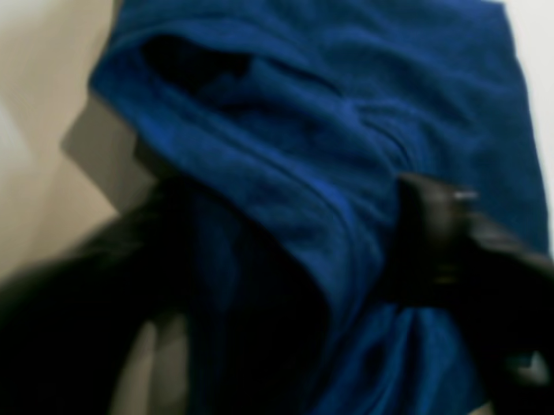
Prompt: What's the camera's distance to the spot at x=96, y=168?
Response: The depth is 3.8 inches.

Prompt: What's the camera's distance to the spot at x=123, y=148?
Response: The depth is 3.7 inches.

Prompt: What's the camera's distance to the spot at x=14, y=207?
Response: The depth is 3.4 inches.

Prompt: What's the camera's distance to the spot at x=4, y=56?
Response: The depth is 3.6 inches.

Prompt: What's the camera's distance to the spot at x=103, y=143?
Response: The depth is 3.8 inches.

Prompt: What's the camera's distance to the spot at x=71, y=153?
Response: The depth is 3.7 inches.

